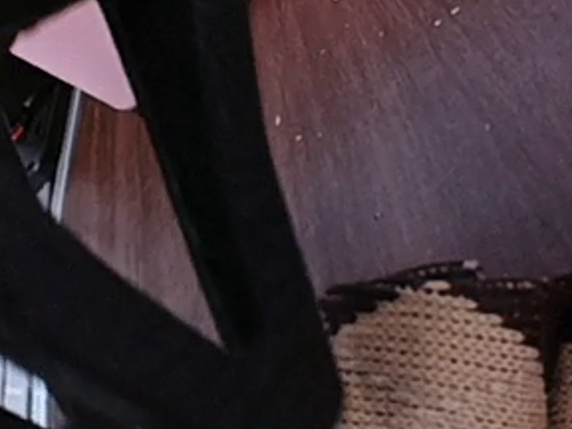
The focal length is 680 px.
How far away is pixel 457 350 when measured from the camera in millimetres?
83

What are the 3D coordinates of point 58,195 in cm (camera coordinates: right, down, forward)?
(-11.5, -1.0, 32.7)

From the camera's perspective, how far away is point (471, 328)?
84mm

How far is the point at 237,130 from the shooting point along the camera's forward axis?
0.243 ft

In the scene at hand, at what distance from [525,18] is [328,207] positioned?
0.07m

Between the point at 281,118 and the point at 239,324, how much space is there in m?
0.14

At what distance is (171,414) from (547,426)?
0.05m

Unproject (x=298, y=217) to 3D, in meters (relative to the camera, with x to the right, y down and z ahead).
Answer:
(0.003, 0.001, 0.175)

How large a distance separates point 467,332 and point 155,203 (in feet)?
0.57

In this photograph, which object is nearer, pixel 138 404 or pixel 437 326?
pixel 138 404

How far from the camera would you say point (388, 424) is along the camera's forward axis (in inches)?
3.22

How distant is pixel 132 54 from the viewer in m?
0.08

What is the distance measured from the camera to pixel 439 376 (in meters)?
0.08

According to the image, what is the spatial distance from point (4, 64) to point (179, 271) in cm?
24.5

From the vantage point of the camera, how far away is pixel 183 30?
0.237 ft

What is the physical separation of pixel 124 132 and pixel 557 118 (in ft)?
0.70

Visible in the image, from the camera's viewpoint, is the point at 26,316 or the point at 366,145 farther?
the point at 366,145

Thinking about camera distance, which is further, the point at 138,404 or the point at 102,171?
the point at 102,171

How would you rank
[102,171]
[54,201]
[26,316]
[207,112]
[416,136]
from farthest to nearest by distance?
1. [54,201]
2. [102,171]
3. [416,136]
4. [207,112]
5. [26,316]

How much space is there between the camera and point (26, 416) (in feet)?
0.82

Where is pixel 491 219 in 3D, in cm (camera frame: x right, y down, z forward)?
(4.1, 0.1, 13.0)

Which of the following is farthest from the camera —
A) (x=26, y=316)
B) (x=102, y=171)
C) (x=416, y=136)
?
(x=102, y=171)

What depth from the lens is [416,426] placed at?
0.08 metres
